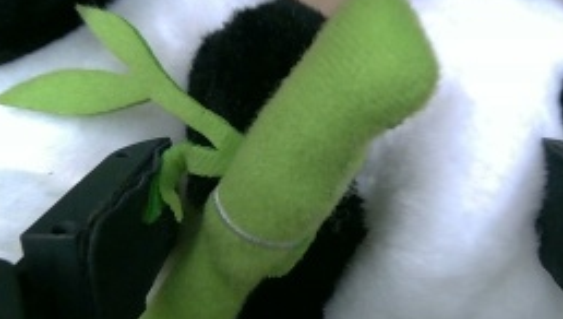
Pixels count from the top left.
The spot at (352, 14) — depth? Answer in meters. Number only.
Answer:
0.064
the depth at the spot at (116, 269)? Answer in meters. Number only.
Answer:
0.072
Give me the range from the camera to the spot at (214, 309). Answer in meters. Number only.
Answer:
0.083
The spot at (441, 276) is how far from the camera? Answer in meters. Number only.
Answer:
0.090
